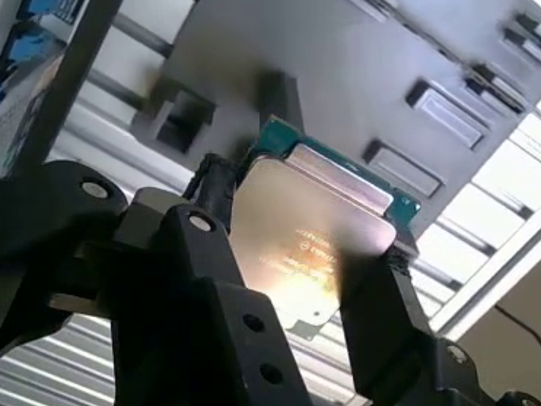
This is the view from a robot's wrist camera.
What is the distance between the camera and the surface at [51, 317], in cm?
That's 9.9 cm.
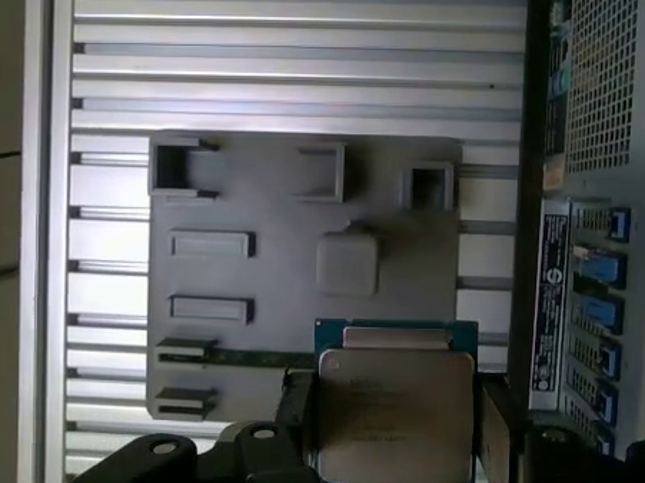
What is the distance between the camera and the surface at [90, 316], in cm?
That's 42.5 cm.
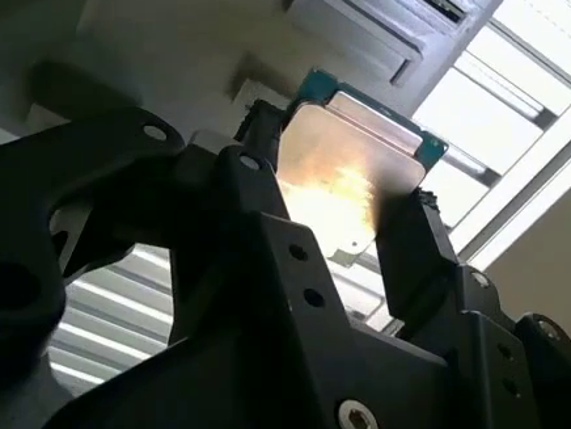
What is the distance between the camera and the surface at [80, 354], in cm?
That's 34.6 cm.
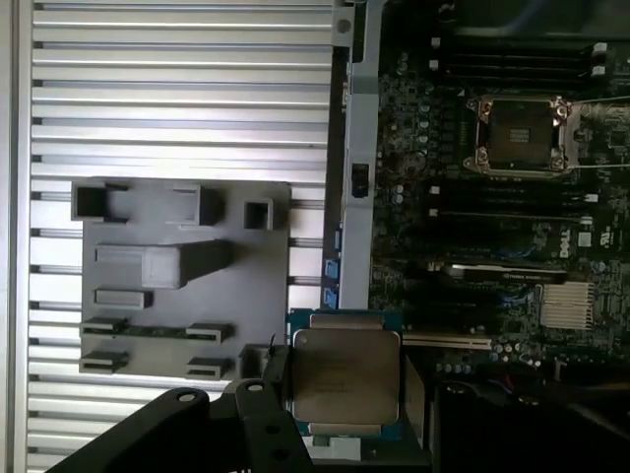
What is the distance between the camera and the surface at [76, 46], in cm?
That's 40.8 cm.
